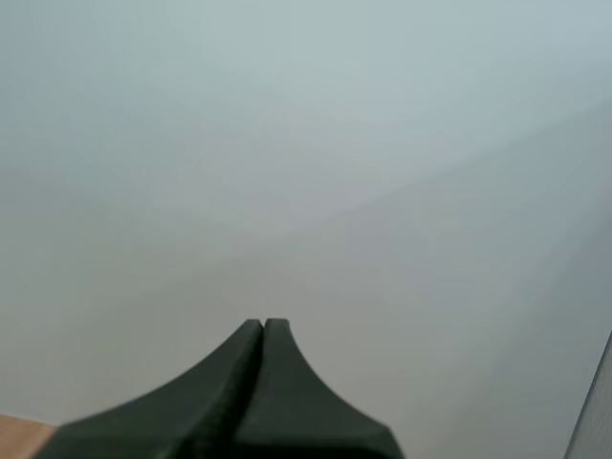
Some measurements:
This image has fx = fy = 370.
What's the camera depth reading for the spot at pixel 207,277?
From where the picture was taken, the spot at pixel 207,277 is about 441 millimeters away.
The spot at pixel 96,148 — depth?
The estimated depth of the spot at pixel 96,148 from the camera is 415 millimeters.
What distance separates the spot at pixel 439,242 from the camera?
Measured from the camera, the spot at pixel 439,242 is 439 millimeters away.
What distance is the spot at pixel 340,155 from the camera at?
The camera's distance to the spot at pixel 340,155 comes out to 424 millimeters.
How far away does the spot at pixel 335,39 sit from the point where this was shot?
From the lens, the spot at pixel 335,39 is about 407 millimeters away.
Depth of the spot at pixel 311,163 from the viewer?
The spot at pixel 311,163 lies at roughly 425 millimeters from the camera.
